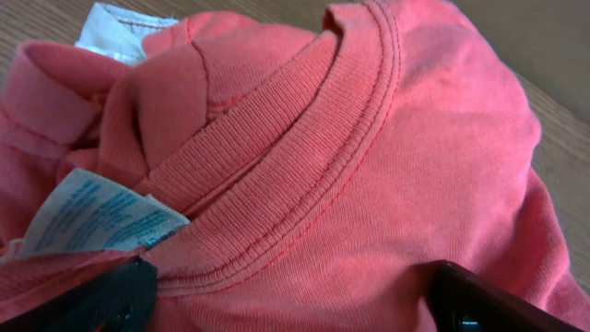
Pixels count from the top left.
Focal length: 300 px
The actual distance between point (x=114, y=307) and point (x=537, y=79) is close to 40.0 cm.
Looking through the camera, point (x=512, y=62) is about 30.6 cm away.
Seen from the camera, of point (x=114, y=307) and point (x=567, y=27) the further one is point (x=567, y=27).
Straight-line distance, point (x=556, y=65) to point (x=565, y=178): 11.2 cm.
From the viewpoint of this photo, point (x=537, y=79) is 30.9 cm away.
